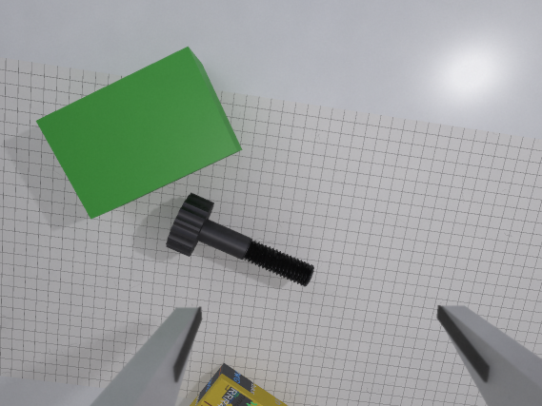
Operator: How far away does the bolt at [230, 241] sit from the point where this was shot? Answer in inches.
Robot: 9.4 inches.
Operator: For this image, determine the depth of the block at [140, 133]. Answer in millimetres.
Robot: 210 millimetres.
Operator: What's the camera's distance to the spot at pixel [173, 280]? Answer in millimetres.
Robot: 269 millimetres.
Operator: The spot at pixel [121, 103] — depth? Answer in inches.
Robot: 8.2 inches.
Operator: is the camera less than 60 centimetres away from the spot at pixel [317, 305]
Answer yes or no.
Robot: Yes.
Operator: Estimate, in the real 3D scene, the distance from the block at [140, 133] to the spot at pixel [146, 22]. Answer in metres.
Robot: 0.084 metres.
